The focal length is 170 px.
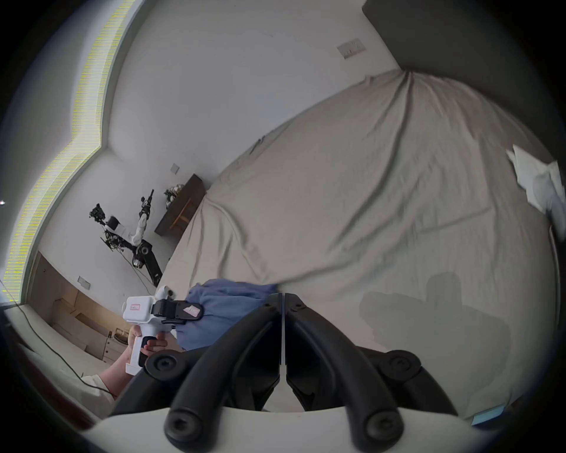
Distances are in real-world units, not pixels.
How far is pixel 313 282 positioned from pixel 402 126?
1.514 feet

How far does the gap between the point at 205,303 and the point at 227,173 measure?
4.384ft

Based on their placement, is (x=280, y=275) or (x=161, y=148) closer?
(x=280, y=275)

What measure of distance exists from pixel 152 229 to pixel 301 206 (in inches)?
100.36

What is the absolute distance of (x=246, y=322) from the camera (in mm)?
71

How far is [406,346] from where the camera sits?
129 millimetres

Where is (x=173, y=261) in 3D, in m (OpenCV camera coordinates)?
(-0.781, 0.245, 1.022)

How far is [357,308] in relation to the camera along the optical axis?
0.20 m

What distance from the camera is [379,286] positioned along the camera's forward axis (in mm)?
199

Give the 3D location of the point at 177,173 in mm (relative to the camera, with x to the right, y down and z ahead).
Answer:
(-1379, -703, 1848)

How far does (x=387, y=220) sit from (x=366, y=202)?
0.06 metres

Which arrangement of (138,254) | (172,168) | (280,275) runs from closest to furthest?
(280,275) → (138,254) → (172,168)

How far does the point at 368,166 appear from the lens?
0.34 m

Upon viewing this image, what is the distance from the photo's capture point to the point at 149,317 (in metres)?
0.25

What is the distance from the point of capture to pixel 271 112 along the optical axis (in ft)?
3.79

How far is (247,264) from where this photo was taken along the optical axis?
1.392ft

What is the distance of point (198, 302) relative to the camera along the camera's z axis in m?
0.30

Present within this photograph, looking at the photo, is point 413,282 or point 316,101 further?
point 316,101

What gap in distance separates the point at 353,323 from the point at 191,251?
869mm

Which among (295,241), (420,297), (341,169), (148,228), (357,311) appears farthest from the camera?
(148,228)

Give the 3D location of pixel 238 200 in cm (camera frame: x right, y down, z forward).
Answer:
(-20.8, -12.1, 75.9)

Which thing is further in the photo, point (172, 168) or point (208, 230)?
point (172, 168)

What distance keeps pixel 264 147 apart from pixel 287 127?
22.0 cm
